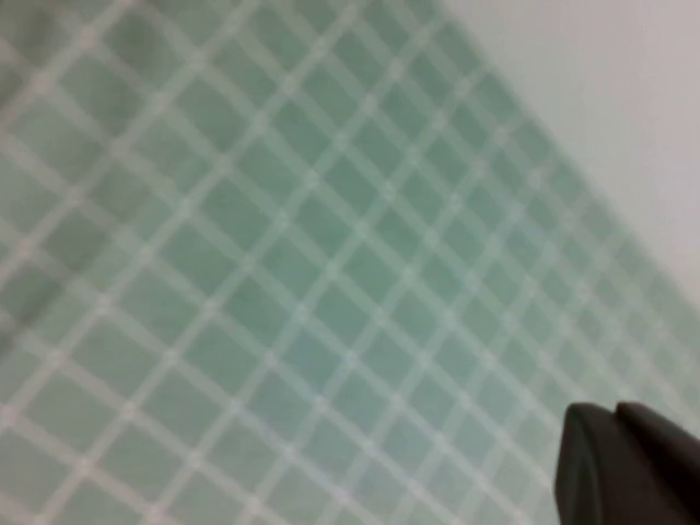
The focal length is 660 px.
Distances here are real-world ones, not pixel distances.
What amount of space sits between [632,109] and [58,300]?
1.263ft

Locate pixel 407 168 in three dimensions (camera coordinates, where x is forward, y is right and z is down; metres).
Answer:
(0.469, 0.047, -0.073)

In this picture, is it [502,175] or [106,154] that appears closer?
[106,154]

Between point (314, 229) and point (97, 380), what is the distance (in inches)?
6.29

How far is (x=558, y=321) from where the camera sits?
0.534 meters

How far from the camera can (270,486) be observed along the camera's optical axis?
0.418 metres

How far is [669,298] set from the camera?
0.595m

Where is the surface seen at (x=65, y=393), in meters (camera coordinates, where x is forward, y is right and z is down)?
(0.363, -0.151, 0.067)

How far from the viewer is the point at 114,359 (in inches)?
14.72

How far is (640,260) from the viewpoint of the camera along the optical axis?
578 millimetres

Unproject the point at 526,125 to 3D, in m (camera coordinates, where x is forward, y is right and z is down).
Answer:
(0.521, 0.145, -0.115)

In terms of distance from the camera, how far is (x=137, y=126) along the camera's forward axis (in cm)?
37.9

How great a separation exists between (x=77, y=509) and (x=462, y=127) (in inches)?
14.06

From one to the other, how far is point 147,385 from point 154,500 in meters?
0.067

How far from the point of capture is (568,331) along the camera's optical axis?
1.764ft

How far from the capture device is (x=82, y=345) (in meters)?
0.366

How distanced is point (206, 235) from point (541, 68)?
10.69 inches

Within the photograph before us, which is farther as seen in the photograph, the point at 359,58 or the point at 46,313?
the point at 359,58

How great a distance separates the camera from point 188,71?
1.293 ft

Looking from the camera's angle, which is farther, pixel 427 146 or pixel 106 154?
pixel 427 146

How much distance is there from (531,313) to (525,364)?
0.133 ft
